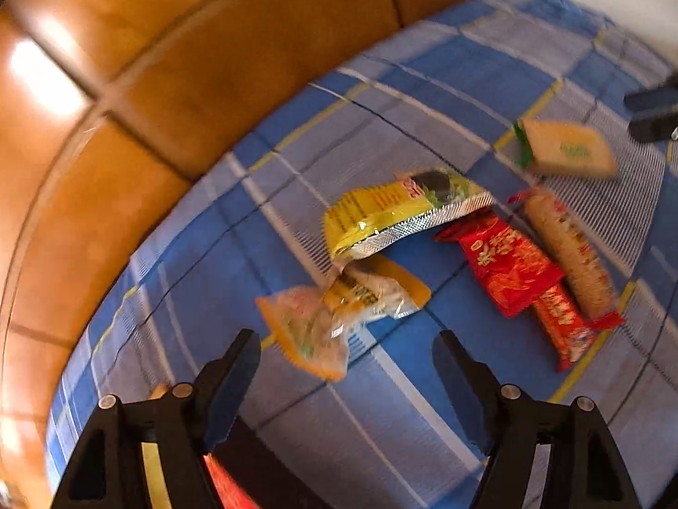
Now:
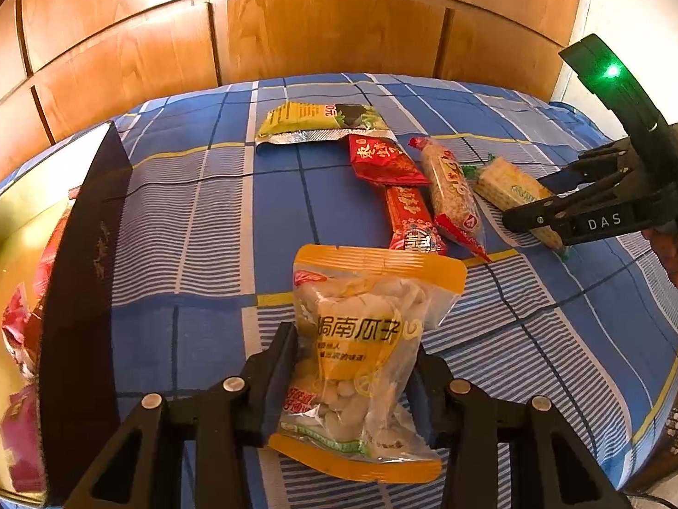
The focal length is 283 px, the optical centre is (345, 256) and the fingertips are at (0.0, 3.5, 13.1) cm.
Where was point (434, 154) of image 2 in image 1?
[548, 217]
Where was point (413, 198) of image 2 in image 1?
[561, 302]
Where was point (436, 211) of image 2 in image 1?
[584, 307]
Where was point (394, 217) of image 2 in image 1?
[555, 338]
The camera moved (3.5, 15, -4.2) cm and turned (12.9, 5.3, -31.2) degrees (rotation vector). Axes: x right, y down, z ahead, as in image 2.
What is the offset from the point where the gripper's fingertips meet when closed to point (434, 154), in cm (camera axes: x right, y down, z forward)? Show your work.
Same point in image 1: (548, 217)
Lens distortion: too large to triangulate
Depth ≈ 19.1 cm
Right of the camera ≈ 6.5 cm
Down from the camera ≈ -7.5 cm
Offset = (right, down, depth) - fingertips = (6.5, -7.5, 19.1) - (0.0, 3.5, 13.1) = (6.5, -11.0, 6.0) cm
Between the fingers? no
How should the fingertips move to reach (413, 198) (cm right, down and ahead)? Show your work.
Same point in image 1: (561, 302)
Lens distortion: too large to triangulate
Depth ≈ 16.7 cm
Right of the camera = (x - centre x) × depth / focal length = (413 - 345) × 16.7 / 283 = 4.0 cm
Down from the camera = (y - centre y) × depth / focal length = (198 - 256) × 16.7 / 283 = -3.4 cm
Offset = (right, down, depth) - fingertips = (4.0, -3.4, 16.7) - (0.0, 3.5, 13.1) = (4.0, -6.9, 3.6) cm
Between the fingers? no
